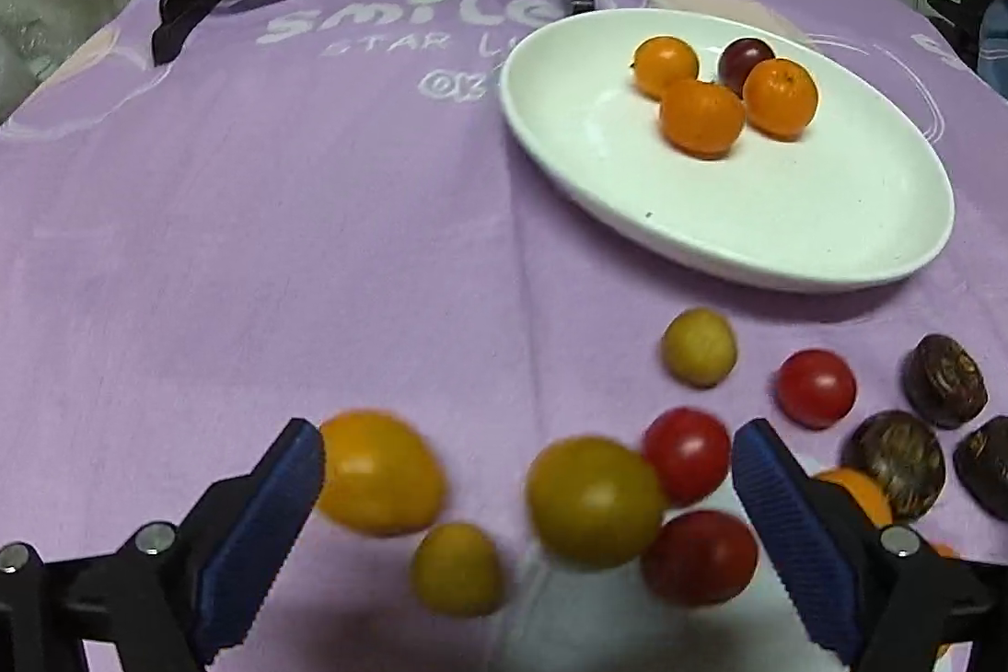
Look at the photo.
**Question:** Find the distance between the round white ceramic plate at (755, 227) and the dark purple plum at (745, 59).
**Answer:** 5.2 inches

**Question:** Does the pale yellow fruit at (699, 348) fit in 0.5 inches of space side to side? Reply YES or NO.
**Answer:** NO

**Question:** distance from the purple printed tablecloth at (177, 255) to the smaller smooth orange fruit at (666, 66)?
**Answer:** 10.8 inches

